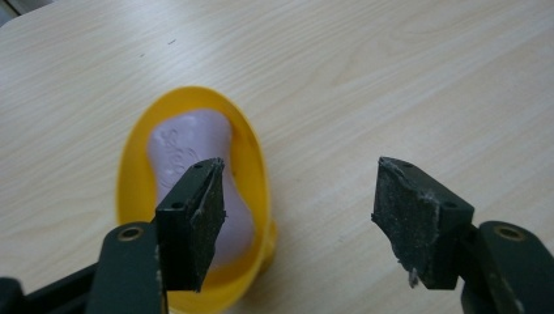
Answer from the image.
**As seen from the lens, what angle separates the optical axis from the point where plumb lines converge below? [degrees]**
32°

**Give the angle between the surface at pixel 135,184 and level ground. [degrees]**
67°

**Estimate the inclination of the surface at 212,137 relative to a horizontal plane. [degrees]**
34°

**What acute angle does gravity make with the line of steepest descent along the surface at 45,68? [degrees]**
90°

